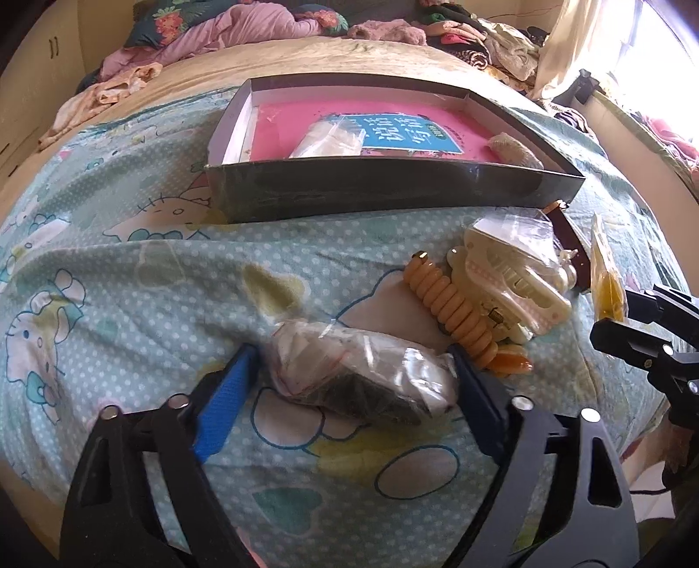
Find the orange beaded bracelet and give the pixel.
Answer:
(449, 306)

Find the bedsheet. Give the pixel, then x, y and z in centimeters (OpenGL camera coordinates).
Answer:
(131, 270), at (-11.7, 0.4, -11.0)

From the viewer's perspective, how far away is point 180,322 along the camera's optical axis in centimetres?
10.7

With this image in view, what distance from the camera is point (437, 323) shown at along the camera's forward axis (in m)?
0.12

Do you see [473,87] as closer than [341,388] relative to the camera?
No

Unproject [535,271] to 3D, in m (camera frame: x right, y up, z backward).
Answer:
(0.095, 0.004, -0.113)

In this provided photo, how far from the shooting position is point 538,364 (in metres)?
0.11

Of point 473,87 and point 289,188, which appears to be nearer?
point 289,188

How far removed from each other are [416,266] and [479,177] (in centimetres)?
7.6

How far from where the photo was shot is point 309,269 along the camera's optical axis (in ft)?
0.41

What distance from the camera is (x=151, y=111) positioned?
0.28 meters

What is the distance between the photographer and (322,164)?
4.70 inches

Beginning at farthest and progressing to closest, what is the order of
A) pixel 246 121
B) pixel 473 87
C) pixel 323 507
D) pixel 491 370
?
pixel 473 87 > pixel 246 121 > pixel 491 370 > pixel 323 507

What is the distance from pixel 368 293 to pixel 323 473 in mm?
83

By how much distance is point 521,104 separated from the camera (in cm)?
48.5

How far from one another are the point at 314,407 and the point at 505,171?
0.17m

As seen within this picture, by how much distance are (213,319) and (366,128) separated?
20.6 cm

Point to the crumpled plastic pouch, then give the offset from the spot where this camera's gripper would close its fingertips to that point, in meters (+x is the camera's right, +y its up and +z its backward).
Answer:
(358, 375), offset (0.004, 0.002, 0.042)

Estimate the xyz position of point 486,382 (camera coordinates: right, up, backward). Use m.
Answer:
(0.048, -0.036, -0.081)

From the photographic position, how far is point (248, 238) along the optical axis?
13.1 centimetres
